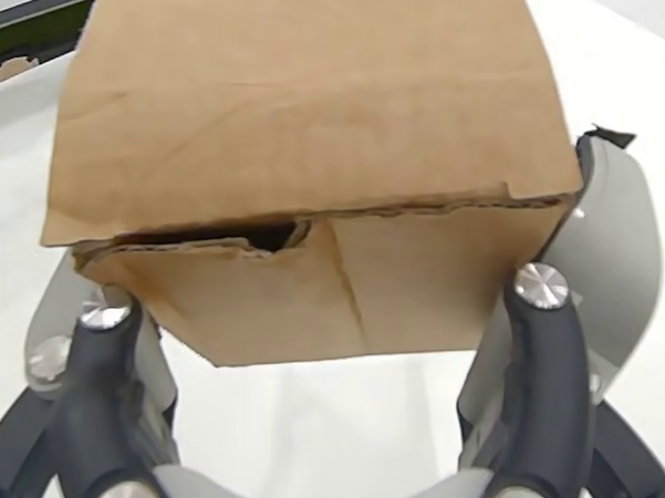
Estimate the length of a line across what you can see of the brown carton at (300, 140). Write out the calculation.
True size ≈ 8.2 cm
Endpoints: (51, 172), (560, 107)
Size in pixels = √((560 - 51)² + (172 - 107)²) = 513 px
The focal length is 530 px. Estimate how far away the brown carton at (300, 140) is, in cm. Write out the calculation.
Depth = focal length × true size / size in pixels = 530 × 8.2 / 513 = 8.5 cm
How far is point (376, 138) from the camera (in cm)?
8.5
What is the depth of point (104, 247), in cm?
8.7
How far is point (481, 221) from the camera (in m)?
0.086
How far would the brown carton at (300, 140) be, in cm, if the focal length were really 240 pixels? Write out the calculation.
Depth = focal length × true size / size in pixels = 240 × 8.2 / 513 = 3.8 cm
